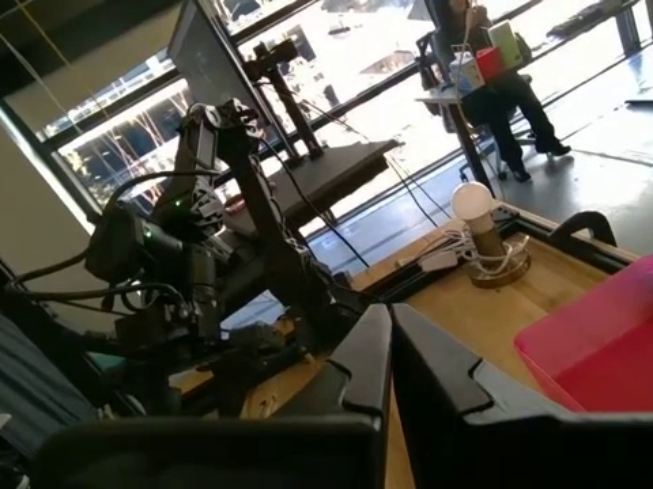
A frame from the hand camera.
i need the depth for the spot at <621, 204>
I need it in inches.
83.6 inches
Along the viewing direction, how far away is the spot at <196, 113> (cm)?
62.9 centimeters
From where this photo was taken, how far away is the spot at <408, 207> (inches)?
139.2 inches
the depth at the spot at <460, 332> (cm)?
59.7 centimeters
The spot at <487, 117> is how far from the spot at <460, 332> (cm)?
261.3 centimeters
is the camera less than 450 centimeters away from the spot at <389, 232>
Yes
